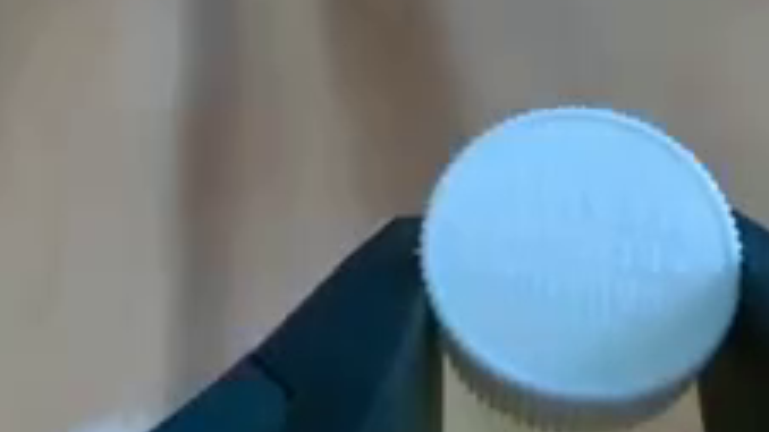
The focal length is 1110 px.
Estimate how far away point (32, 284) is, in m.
0.276
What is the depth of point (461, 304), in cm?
8.5
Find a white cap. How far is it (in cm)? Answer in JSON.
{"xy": [580, 256], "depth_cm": 8.7}
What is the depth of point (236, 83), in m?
0.330
